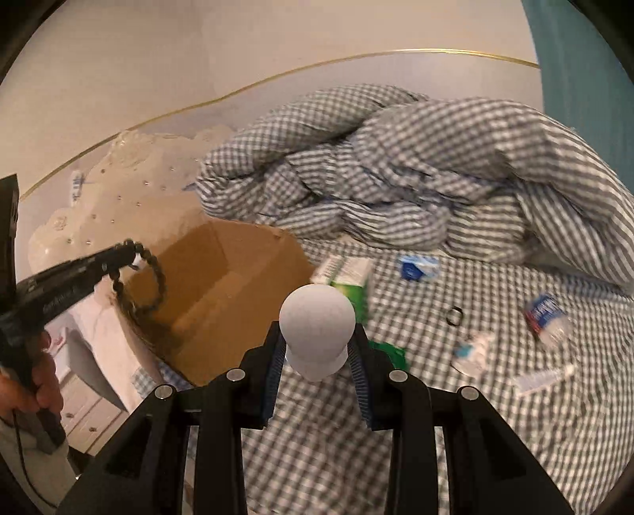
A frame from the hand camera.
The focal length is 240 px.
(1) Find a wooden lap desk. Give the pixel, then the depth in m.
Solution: I can't see the wooden lap desk here.
(2) Which one is more in the foreground, the spot at (240, 407) or the spot at (158, 250)?
Solution: The spot at (240, 407).
(3) Is the distance from the camera to the spot at (343, 335) greater than the distance to the spot at (309, 265)? Yes or no?
Solution: No.
(4) Does this frame include the wrapper? Yes or no?
Solution: Yes.
